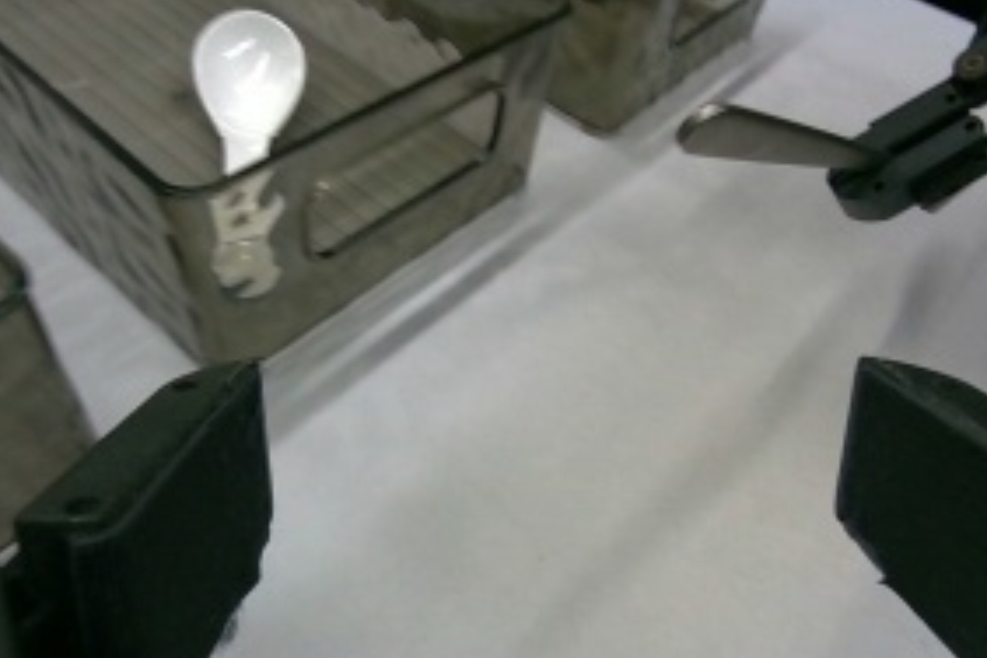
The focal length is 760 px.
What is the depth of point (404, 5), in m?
0.301
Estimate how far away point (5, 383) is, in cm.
15.8
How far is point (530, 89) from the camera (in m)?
0.258
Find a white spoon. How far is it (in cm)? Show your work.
Position in the image: (246, 47)
Edge pixels: (204, 101), (303, 67)
Span in the image = sqrt((303 - 204)^2 + (101 - 67)^2) = 105 px
True span: about 4.1 cm
Depth = focal length * true span / span in the image = 760 * 4.1 / 105 = 29.7 cm
